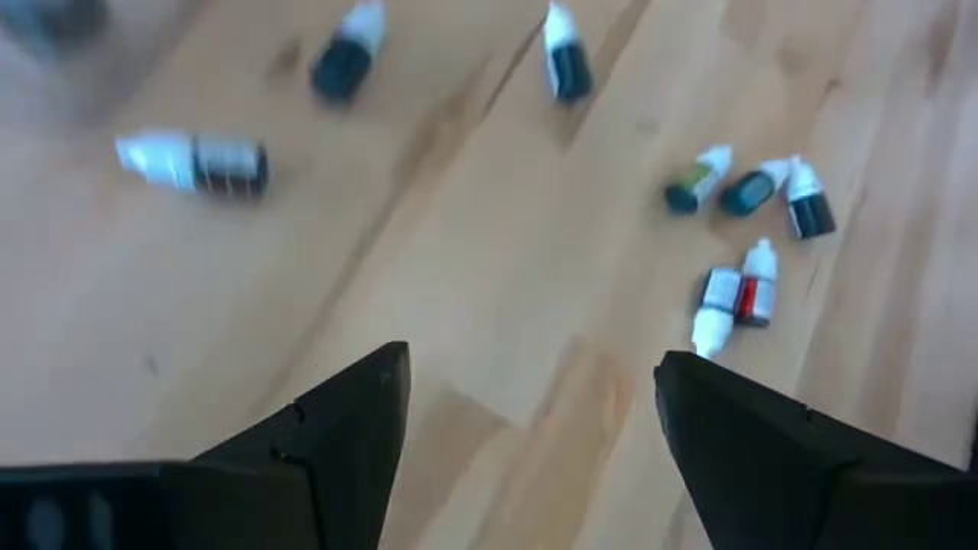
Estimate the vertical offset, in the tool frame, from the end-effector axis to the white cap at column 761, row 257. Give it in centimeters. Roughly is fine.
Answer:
Down 2 cm
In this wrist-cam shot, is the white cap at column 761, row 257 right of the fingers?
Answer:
Yes
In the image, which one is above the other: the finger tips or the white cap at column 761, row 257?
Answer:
The white cap at column 761, row 257
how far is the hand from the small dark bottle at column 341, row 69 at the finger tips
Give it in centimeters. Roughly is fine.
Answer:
16 cm
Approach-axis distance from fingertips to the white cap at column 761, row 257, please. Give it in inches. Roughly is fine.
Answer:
6 in
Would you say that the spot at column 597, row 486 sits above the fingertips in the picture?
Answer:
No
